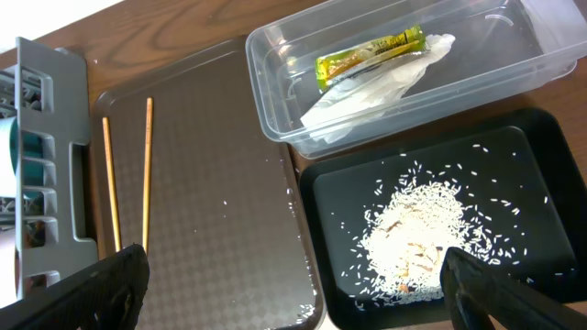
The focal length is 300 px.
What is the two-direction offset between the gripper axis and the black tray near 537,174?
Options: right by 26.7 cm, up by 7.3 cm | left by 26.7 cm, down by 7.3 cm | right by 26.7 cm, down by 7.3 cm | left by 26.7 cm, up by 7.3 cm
right by 26.7 cm, down by 7.3 cm
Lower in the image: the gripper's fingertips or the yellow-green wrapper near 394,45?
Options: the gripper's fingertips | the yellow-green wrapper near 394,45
the gripper's fingertips
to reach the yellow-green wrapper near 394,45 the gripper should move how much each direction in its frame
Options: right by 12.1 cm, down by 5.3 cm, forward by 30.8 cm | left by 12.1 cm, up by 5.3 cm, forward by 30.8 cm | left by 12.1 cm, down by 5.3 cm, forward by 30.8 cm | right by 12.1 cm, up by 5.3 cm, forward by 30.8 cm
right by 12.1 cm, up by 5.3 cm, forward by 30.8 cm
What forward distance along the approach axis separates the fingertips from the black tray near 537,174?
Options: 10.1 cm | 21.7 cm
21.7 cm
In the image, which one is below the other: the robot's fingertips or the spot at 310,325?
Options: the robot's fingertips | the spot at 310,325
the spot at 310,325
